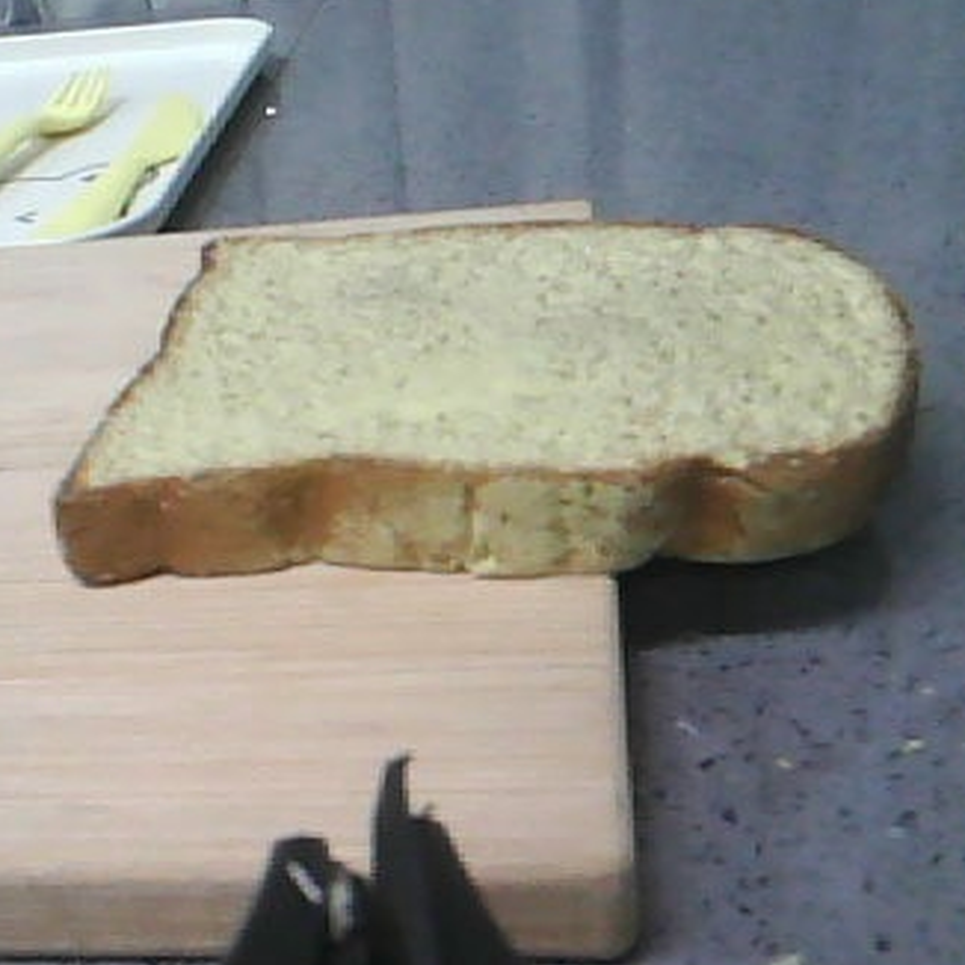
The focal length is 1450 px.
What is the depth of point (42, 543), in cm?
26.5
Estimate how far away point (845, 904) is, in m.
0.19
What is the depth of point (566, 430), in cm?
24.2
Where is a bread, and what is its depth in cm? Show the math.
Location: (501, 398)
Edges: (115, 405), (917, 393)
Size in the image = √((917 - 115)² + (405 - 393)²) = 802 px
Real size ≈ 13.9 cm
Depth = focal length × real size / size in the image = 1450 × 13.9 / 802 = 25.1 cm
